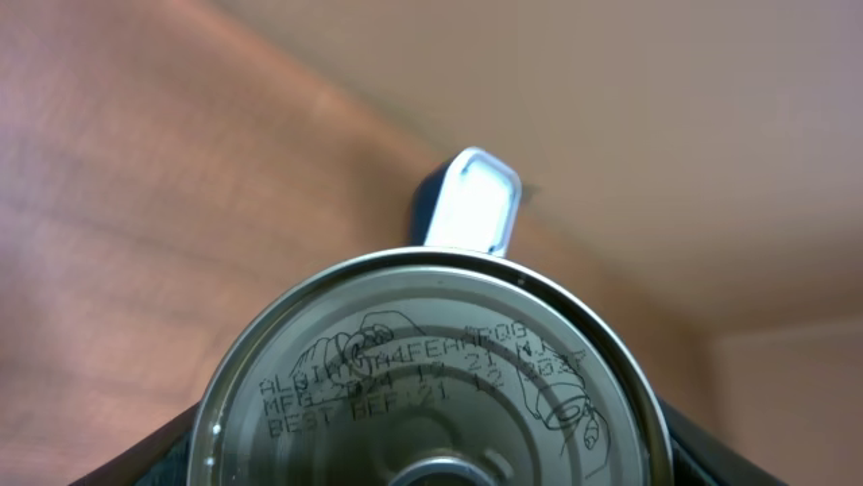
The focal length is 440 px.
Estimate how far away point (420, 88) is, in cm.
47.7
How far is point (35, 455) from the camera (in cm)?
24.2
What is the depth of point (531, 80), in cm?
45.3
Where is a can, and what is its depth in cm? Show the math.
Location: (426, 371)
Edge pixels: (219, 366), (637, 366)
Size in pixels = 637 - 219 = 418 px
Real size ≈ 6.8 cm
Distance from the camera = focal length × real size / size in pixels = 440 × 6.8 / 418 = 7.2 cm
